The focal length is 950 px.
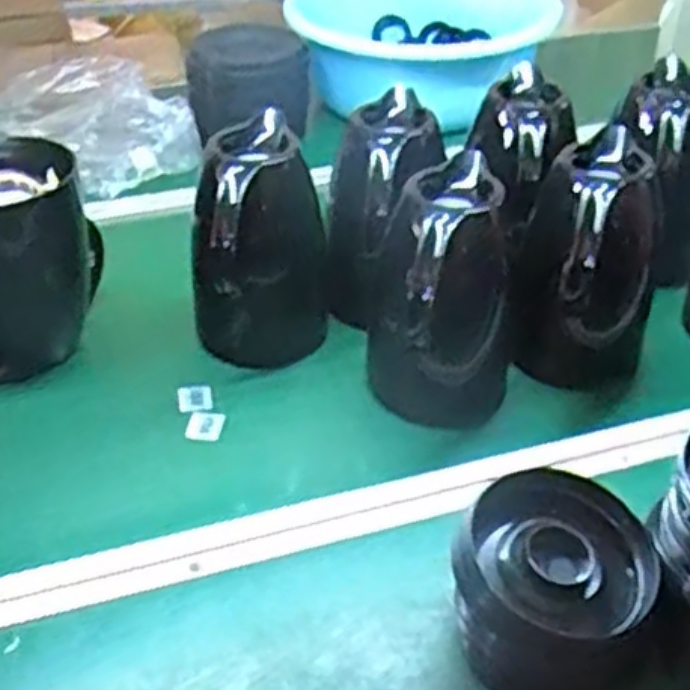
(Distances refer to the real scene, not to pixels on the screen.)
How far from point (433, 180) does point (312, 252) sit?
0.517ft

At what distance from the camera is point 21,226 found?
86.4 centimetres

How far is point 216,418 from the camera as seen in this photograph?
2.758 ft

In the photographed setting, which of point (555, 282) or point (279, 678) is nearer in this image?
point (279, 678)

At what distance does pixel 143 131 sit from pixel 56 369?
0.400 metres

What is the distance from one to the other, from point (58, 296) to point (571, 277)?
470 millimetres

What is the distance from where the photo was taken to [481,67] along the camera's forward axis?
4.082ft

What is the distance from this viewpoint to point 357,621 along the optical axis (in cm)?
67.0

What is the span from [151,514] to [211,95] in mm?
651

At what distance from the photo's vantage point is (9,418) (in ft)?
2.734

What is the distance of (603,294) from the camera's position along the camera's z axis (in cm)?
81.8

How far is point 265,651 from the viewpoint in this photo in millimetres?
650

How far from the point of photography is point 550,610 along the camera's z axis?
596mm

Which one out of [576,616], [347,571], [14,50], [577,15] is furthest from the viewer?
[577,15]

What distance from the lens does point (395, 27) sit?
1.484 meters

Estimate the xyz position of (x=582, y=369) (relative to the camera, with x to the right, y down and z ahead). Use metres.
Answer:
(0.216, 0.023, 0.871)

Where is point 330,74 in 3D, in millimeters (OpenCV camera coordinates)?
(-19, -356, 1270)

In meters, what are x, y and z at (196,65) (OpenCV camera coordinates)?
(-0.187, -0.351, 1.211)

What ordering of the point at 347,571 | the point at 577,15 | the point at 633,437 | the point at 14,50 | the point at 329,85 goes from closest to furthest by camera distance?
the point at 347,571 < the point at 633,437 < the point at 329,85 < the point at 14,50 < the point at 577,15

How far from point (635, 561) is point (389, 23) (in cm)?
109.1

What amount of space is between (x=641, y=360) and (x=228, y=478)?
0.416m

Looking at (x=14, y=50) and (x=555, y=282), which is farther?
(x=14, y=50)

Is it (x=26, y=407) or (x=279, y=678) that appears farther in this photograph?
(x=26, y=407)
